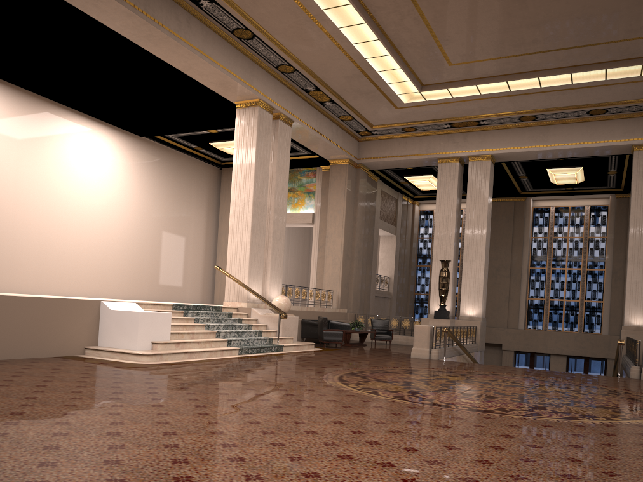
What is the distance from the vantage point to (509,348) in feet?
76.6

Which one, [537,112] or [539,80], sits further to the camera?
[537,112]

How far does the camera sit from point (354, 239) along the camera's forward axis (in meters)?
20.3

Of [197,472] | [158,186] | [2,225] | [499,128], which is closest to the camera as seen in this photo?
[197,472]

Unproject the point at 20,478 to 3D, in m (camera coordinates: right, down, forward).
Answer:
(-1.69, 1.32, 3.00)

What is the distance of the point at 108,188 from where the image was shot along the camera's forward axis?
58.0 ft

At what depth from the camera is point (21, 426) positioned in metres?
4.20

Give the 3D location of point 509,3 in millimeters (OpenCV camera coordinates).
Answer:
(3804, -4757, 11933)

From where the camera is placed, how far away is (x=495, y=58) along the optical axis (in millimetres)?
14309

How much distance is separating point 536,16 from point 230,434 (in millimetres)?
11391

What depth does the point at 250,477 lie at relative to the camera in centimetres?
325

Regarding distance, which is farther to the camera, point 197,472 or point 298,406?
point 298,406

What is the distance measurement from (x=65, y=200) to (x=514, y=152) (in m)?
13.6

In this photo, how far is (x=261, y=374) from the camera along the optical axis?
8.34 meters

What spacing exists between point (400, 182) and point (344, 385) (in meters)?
16.9

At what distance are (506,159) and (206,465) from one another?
17418mm

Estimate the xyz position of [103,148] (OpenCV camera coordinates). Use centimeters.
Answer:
(-664, -280, 1755)

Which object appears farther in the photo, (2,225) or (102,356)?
(2,225)

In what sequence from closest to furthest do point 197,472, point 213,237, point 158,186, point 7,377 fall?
point 197,472, point 7,377, point 158,186, point 213,237

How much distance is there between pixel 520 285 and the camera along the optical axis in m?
23.9

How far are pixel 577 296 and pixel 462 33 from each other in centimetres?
1448

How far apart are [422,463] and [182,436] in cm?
183

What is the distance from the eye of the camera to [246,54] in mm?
14308
